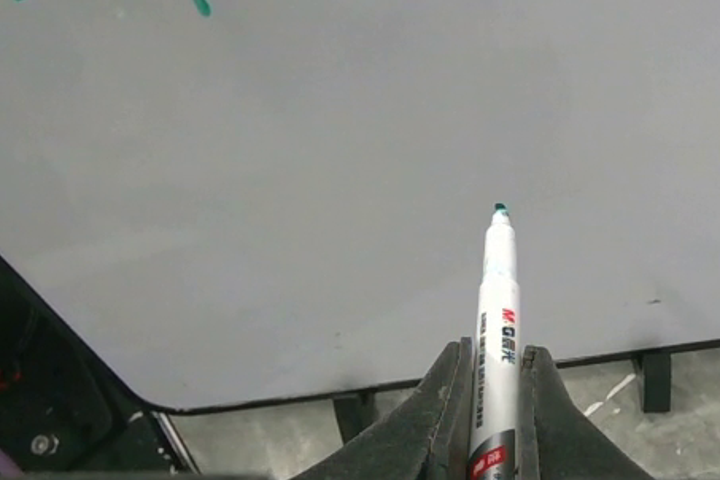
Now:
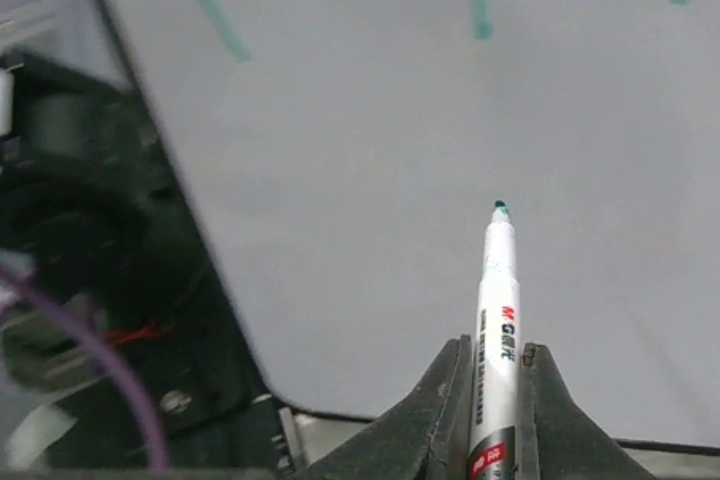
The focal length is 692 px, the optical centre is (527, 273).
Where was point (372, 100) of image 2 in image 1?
[124, 97]
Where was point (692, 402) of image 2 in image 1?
[539, 309]
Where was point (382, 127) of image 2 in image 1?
[145, 121]
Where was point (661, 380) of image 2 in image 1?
hidden
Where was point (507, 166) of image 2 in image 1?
[283, 132]
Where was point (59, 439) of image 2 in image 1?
out of view
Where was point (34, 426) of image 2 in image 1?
out of view
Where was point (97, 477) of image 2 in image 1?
on the gripper
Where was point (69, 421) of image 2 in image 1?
out of view
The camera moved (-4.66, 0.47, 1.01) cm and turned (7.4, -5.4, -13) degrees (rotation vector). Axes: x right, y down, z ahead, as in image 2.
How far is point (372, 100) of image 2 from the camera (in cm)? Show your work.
Match in image 1: (124, 97)
Lens distortion: small
Without the rotation = (124, 97) rotated by (-7.4, 5.4, 13) degrees = (253, 123)
Shift in x = 253 - 372 = -119 px
Pixels from centre = 253 - 527 = -274 px
Depth = (focal length · move right - pixels from centre · move ahead) / shift = (692 · (-4.66) - (-274) · 1.01) / (-119) = (-3224.72 - (-276.74)) / (-119) = -2947.98 / (-119) = 24.8 cm
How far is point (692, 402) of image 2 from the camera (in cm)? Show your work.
Match in image 1: (539, 309)
Lens distortion: small
Without the rotation = (539, 309) rotated by (-7.4, 5.4, 13) degrees = (586, 409)
Shift in x = 586 - 692 = -106 px
Pixels from centre = 586 - 527 = 59 px
Depth = (focal length · move right - pixels from centre · move ahead) / shift = (692 · (-4.66) - 59 · 1.01) / (-106) = (-3224.72 - 59.59) / (-106) = -3284.31 / (-106) = 31.0 cm
